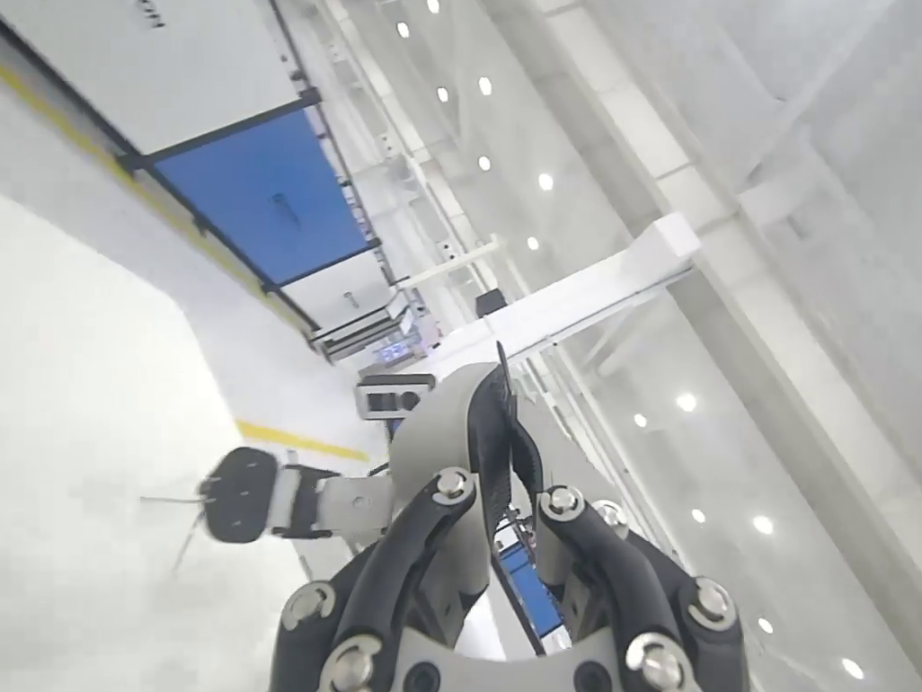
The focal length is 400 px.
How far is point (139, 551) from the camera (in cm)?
36.2
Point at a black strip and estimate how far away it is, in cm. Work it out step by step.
Position in the image: (308, 96)
Opposite edges: (125, 167), (319, 93)
Span in pixels = √((319 - 125)² + (167 - 93)²) = 208 px
Real span ≈ 99.8 cm
Depth = focal length · real span / span in pixels = 400 · 99.8 / 208 = 191.9 cm
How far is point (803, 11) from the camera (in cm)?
211.8
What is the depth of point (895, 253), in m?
2.305
